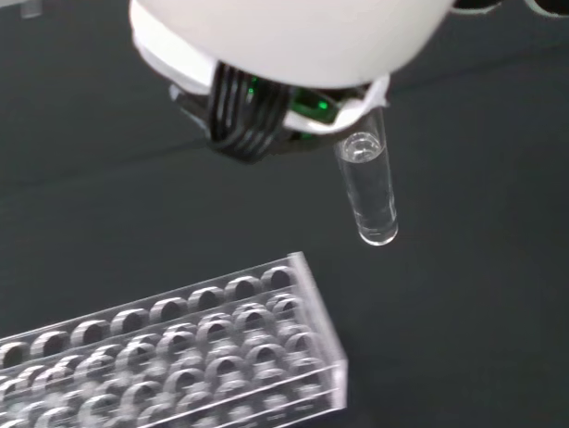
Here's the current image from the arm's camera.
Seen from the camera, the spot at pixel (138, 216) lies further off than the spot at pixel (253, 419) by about 11.6 cm.
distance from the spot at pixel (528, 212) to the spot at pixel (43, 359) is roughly 39.8 cm
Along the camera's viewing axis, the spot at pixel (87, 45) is 65.2 cm out.
